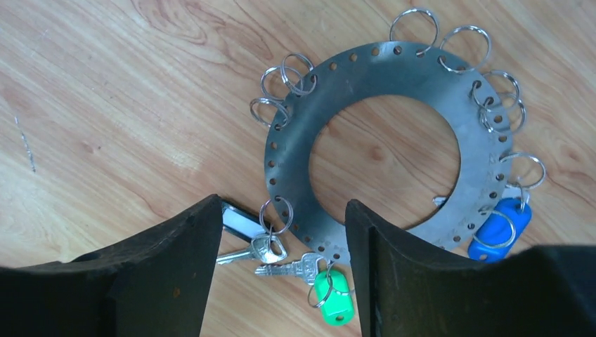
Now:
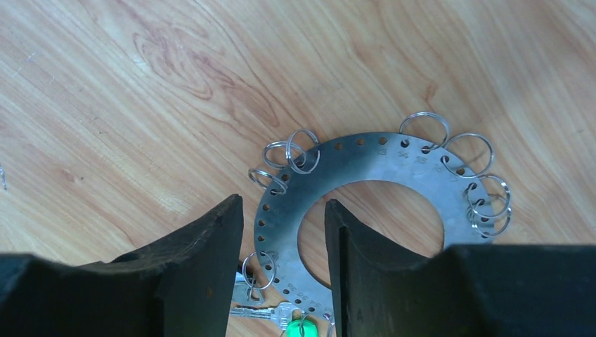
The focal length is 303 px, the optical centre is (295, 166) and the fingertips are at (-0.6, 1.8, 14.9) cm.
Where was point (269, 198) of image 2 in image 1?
[274, 134]
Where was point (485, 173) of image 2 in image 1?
[486, 67]
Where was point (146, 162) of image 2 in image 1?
[155, 120]
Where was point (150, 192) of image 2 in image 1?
[162, 151]
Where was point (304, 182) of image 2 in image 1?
[306, 112]
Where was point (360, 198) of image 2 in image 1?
[364, 120]
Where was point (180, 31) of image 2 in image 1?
out of view
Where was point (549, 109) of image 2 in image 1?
out of view
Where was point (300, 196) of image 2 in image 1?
[304, 127]
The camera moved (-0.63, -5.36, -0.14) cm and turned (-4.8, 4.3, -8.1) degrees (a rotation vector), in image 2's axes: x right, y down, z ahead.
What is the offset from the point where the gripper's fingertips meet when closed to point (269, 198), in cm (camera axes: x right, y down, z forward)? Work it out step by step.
Same point in image 1: (274, 134)
Lens distortion: small
Corrected for the turn = (274, 134) rotated by (4.8, -4.3, 8.1) degrees = (257, 103)
Disparity in y = 103 - 198 = -95 px
Pixels from centre = 103 - 166 = -63 px
Depth = (focal length · move down - pixels from centre · move ahead) / disparity = (303 · (-5.36) - (-63) · (-0.14)) / (-95) = (-1624.08 - 8.82) / (-95) = -1632.9 / (-95) = 17.2 cm
Right of the camera = (x - centre x) · depth / focal length = (269 - 295) · 17.2 / 303 = -1.5 cm
Down from the camera = (y - centre y) · depth / focal length = (198 - 166) · 17.2 / 303 = 1.8 cm
From the fingertips = (right, down, depth) - fingertips = (-1.5, 1.8, 17.2) - (-0.6, 1.8, 14.9) = (-0.9, 0.0, 2.3) cm
Is that point where the fingertips would close? maybe
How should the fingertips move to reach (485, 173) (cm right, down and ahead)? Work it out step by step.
Same point in image 1: (486, 67)
Lens distortion: small
Corrected for the turn = (486, 67) rotated by (4.8, -4.3, 8.1) degrees = (474, 70)
Disparity in y = 70 - 173 = -103 px
Pixels from centre = 70 - 166 = -96 px
Depth = (focal length · move down - pixels from centre · move ahead) / disparity = (303 · (-5.36) - (-96) · (-0.14)) / (-103) = (-1624.08 - 13.44) / (-103) = -1637.52 / (-103) = 15.9 cm
Right of the camera = (x - centre x) · depth / focal length = (485 - 295) · 15.9 / 303 = 10.0 cm
Down from the camera = (y - centre y) · depth / focal length = (173 - 166) · 15.9 / 303 = 0.4 cm
From the fingertips = (right, down, depth) - fingertips = (10.0, 0.4, 15.9) - (-0.6, 1.8, 14.9) = (10.6, -1.4, 1.0) cm
Is that point where the fingertips would close? no
